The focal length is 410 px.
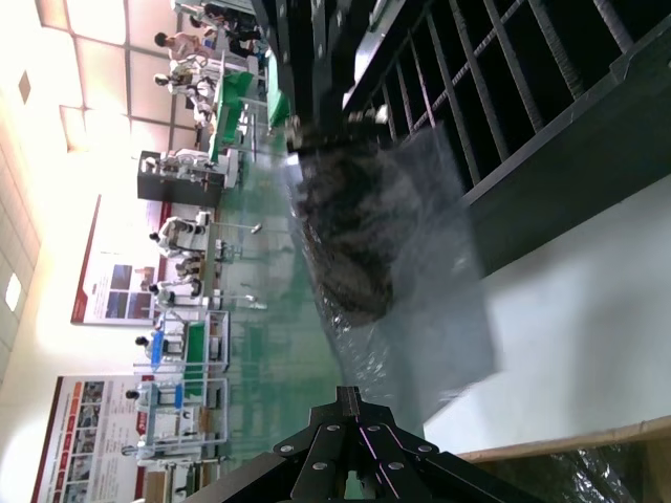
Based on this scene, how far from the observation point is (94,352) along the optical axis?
640.6 centimetres

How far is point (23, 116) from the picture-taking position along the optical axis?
603.3cm

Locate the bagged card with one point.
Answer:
(346, 232)

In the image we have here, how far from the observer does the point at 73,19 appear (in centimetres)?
598.5

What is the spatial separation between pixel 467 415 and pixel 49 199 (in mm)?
8024

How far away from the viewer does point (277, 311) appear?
426.0 centimetres

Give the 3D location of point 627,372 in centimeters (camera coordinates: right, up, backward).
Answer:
(26.9, -11.2, -37.1)

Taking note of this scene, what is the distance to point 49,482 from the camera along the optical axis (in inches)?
225.15

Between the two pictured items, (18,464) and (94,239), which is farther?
(94,239)

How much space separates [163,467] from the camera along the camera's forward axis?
5.67 m

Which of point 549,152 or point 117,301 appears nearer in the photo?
point 549,152

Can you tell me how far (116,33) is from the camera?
6155 millimetres

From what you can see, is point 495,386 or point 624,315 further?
point 495,386

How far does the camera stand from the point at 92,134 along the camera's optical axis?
7.33m

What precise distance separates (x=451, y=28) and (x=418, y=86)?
7.5 centimetres

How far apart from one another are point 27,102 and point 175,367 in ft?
14.99

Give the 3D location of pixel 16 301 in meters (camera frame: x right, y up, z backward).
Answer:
(-4.811, -0.787, -6.186)

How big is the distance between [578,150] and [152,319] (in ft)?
23.64
